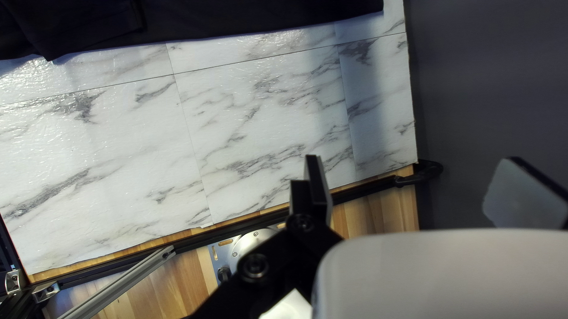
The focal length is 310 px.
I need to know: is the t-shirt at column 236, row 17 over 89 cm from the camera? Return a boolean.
false
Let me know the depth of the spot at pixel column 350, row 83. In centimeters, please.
60.9 cm
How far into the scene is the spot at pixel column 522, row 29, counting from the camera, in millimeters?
471 mm
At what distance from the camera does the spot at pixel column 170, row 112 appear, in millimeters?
527 mm
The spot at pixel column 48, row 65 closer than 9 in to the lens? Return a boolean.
false
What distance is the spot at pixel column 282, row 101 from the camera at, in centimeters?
57.8 cm
